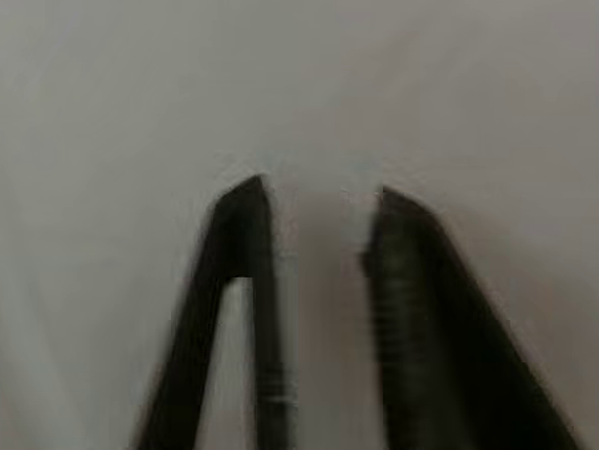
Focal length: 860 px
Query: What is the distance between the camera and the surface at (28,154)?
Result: Around 0.157 metres
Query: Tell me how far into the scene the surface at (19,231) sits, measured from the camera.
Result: Around 0.154 metres
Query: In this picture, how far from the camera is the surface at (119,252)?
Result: Around 0.152 metres
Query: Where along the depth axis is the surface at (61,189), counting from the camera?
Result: Around 0.155 metres
